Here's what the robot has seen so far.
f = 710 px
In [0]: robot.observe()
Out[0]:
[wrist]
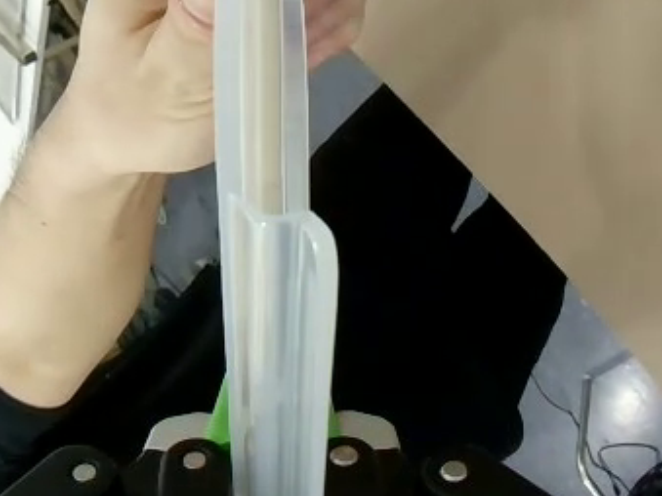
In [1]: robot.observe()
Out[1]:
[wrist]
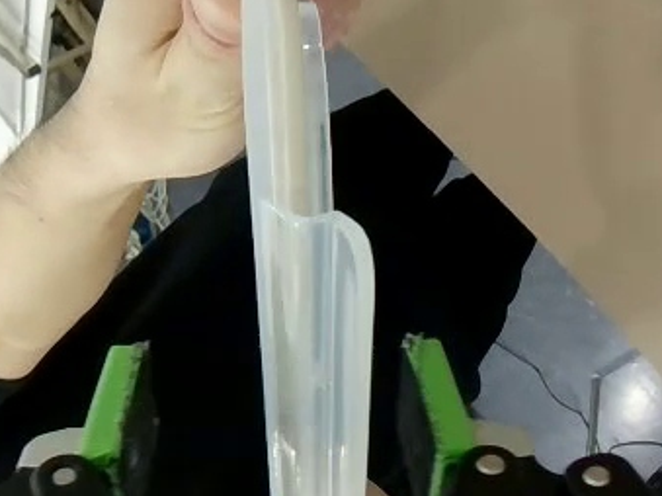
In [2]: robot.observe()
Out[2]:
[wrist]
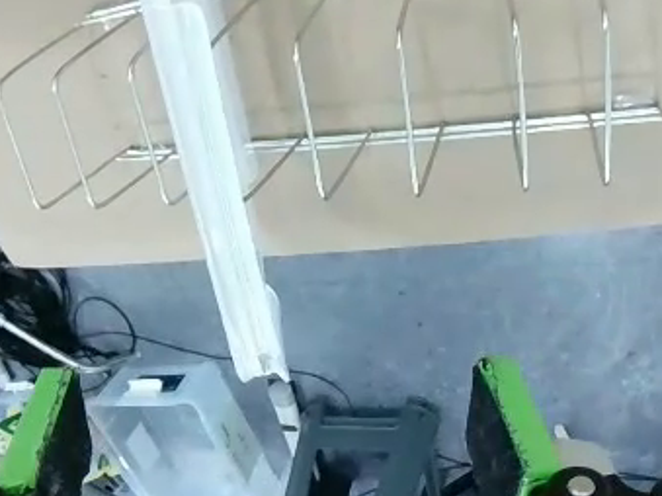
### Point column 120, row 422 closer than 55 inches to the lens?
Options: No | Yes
No

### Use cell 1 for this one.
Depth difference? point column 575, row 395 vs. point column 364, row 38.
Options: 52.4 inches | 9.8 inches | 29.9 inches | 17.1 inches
52.4 inches

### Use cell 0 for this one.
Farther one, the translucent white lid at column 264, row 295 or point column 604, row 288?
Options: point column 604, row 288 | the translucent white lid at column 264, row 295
point column 604, row 288

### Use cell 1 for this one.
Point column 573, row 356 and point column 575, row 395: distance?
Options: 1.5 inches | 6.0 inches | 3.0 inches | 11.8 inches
6.0 inches

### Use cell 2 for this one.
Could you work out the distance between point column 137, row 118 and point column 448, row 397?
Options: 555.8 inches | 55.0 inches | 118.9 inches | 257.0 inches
55.0 inches

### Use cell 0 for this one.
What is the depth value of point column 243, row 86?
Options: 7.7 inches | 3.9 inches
3.9 inches

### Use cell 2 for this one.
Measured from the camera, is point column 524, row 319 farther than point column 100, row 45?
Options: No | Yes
Yes

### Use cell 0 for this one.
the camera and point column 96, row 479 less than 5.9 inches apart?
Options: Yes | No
Yes

